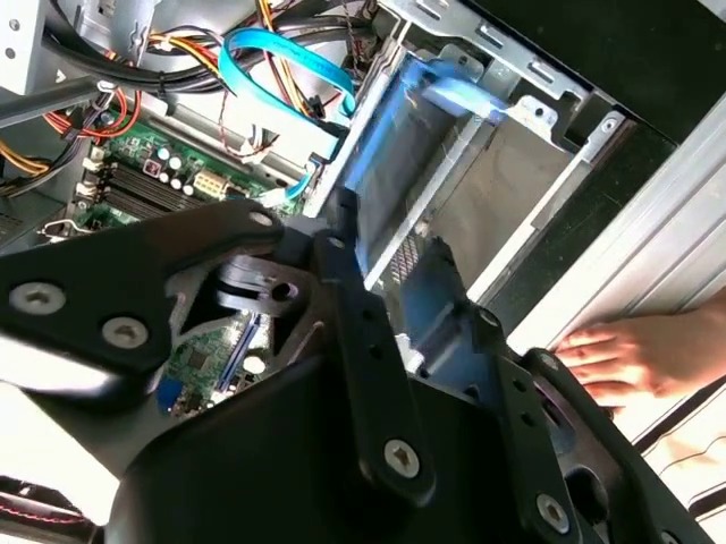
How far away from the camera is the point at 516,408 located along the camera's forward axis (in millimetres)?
86

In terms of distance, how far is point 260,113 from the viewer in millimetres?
148

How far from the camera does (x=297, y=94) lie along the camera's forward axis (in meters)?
0.250

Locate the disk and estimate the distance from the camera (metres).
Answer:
(391,149), 0.183 metres

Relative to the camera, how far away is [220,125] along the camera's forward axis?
316 millimetres

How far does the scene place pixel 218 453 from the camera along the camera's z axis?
6.0 cm

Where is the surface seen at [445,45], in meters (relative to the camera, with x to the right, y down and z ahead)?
(0.030, -0.079, 0.158)

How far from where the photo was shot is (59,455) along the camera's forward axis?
0.062 metres

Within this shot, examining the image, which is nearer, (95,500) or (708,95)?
(95,500)

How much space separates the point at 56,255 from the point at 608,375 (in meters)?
0.420

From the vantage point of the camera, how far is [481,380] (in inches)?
3.85

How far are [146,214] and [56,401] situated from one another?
304mm

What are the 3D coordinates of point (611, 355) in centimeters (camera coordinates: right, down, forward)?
(21.8, 7.5, 38.9)

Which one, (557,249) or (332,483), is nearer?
(332,483)

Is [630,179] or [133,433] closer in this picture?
[133,433]

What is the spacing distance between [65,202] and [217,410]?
35.6 centimetres

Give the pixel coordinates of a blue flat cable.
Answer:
(285, 52)

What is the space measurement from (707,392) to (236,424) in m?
0.542

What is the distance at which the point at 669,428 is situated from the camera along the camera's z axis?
1.533 feet
